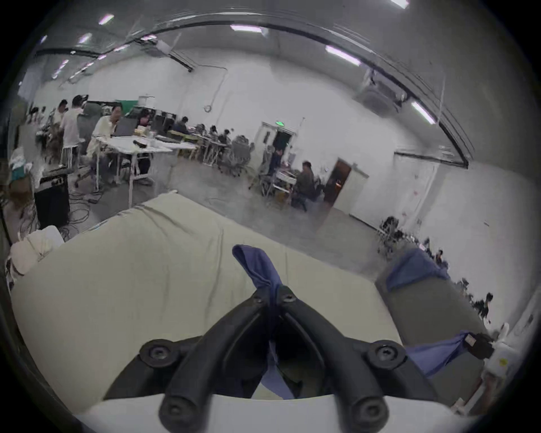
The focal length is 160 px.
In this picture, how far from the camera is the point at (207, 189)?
2.96 m
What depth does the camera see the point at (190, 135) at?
4.11 m
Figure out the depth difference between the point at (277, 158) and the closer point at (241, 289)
2.98 m
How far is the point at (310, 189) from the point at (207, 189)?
2.53 m
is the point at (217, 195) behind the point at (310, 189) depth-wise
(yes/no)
no
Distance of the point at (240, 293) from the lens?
0.66 m
